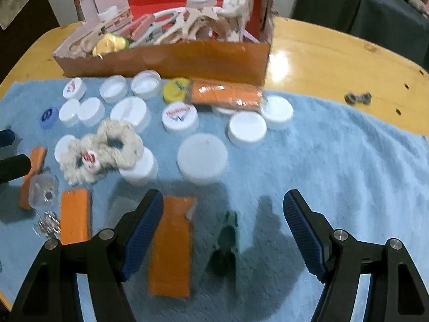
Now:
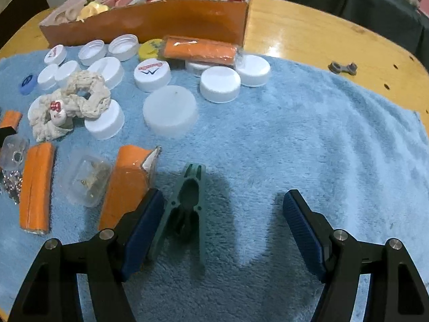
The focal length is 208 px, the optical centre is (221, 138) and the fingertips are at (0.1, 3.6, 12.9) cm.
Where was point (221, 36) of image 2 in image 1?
[244, 76]
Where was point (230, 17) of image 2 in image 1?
[253, 58]
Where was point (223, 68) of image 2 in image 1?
[250, 114]
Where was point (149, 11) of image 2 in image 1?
[171, 50]
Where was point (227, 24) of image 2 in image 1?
[250, 64]
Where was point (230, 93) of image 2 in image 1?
[257, 140]
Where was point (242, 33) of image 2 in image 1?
[264, 72]
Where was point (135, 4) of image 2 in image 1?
[155, 42]
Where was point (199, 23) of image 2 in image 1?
[222, 63]
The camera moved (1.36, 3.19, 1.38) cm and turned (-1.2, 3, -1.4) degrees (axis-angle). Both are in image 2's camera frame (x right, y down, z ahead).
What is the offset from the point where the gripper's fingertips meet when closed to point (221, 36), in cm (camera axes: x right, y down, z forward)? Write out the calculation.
Same point in image 1: (244, 76)
Lens distortion: too large to triangulate
Depth by eye ≈ 18.6 cm
Right of the camera ≈ 0.0 cm
Down from the camera ≈ -9.9 cm
Offset = (right, down, depth) − fingertips = (0.0, -9.9, 18.6) − (0.1, 3.6, 12.9) = (-0.1, -13.5, 5.7) cm
Would closing now pinch that exact spot? no
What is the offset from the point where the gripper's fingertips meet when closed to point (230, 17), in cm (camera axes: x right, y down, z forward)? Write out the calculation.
Same point in image 1: (253, 58)
Lens distortion: too large to triangulate
Depth by eye ≈ 16.4 cm
Right of the camera ≈ 0.8 cm
Down from the camera ≈ -10.8 cm
Offset = (right, down, depth) − fingertips = (0.8, -10.8, 16.4) − (0.1, 3.6, 12.9) = (0.7, -14.4, 3.5) cm
Would closing now pinch that exact spot? no
